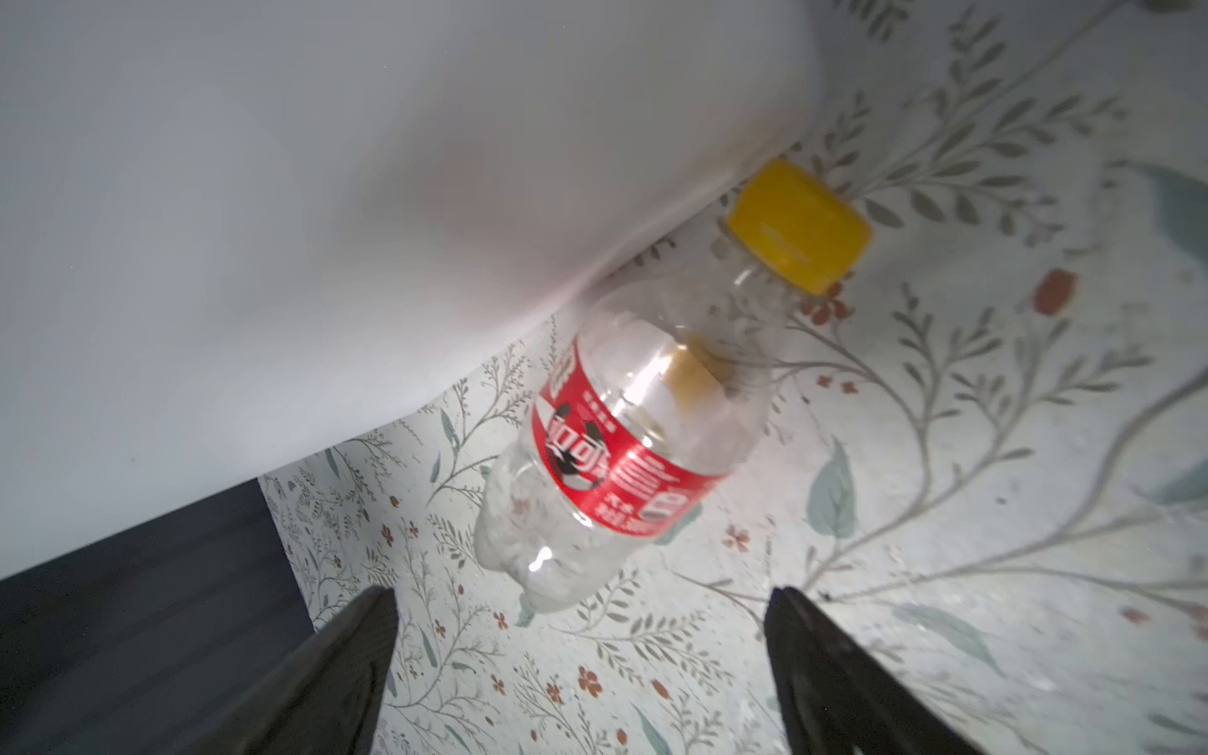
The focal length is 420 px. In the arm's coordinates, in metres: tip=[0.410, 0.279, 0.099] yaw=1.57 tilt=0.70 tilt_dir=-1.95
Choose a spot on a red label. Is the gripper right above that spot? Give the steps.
Red label: at (614, 478)
Going straight down, the gripper lands at: (651, 534)
Error right in the image ≈ -0.007 m
Error up in the image ≈ 0.018 m
Image right, in the arm's axes = (cos(yaw), sin(yaw)) = (cos(1.57), sin(1.57)) = (0.001, 1.000)
Image up, in the arm's axes = (-sin(yaw), cos(yaw)) = (-1.000, 0.001)
Move = error right × image right + error up × image up = -0.007 × (0.001, 1.000) + 0.018 × (-1.000, 0.001) = (-0.018, -0.007) m
Target = tip + move = (0.410, 0.279) + (-0.018, -0.007) = (0.392, 0.272) m
Distance to move = √((-0.018)² + (-0.007)²) = 0.019 m
Lined up (within 0.02 m)? 0.019 < 0.02, so yes
